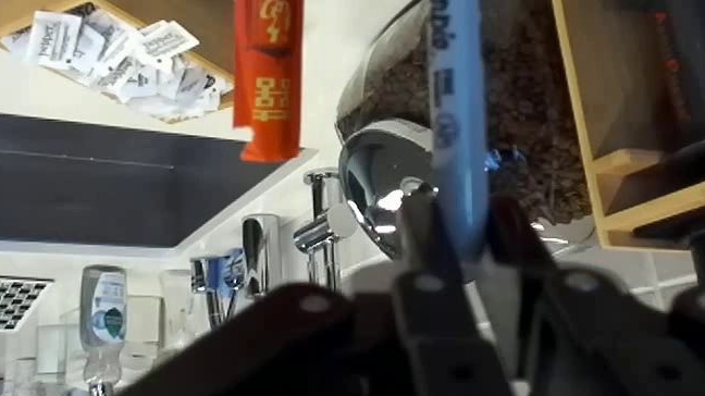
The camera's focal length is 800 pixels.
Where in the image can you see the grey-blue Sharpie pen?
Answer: (457, 13)
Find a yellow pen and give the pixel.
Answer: I don't see a yellow pen.
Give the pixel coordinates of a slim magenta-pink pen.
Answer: I can't spot any slim magenta-pink pen.
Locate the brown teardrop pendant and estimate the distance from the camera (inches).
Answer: No brown teardrop pendant in view, so I can't say.
